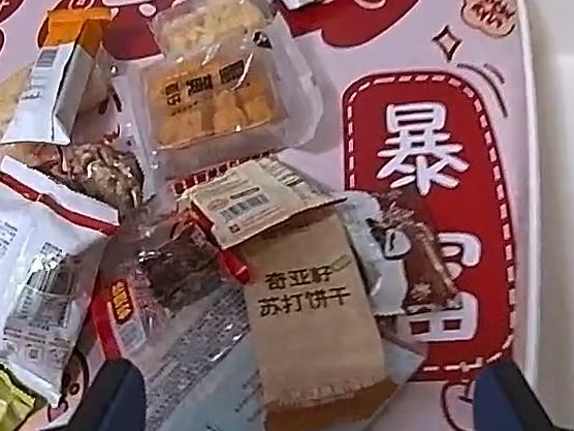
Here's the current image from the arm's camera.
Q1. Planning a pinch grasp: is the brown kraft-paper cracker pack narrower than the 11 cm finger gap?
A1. Yes.

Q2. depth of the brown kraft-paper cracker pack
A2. 28.9 cm.

